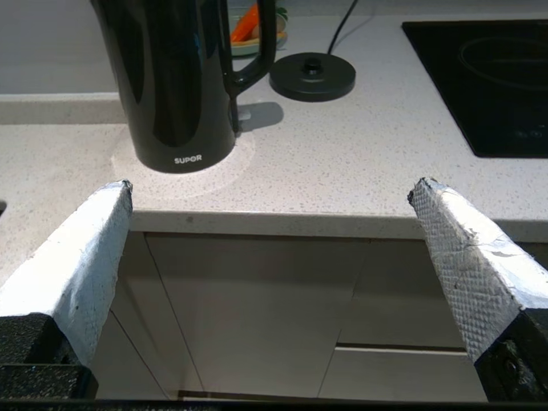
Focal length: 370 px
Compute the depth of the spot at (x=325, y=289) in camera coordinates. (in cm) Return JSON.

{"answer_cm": 57}

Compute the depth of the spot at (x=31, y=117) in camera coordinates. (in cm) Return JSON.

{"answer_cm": 52}

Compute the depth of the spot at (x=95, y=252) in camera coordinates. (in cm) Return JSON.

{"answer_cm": 9}

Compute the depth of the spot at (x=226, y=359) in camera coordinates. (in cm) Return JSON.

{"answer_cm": 78}

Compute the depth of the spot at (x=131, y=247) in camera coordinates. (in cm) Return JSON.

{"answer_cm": 48}

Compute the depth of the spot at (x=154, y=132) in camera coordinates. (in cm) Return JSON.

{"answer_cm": 42}

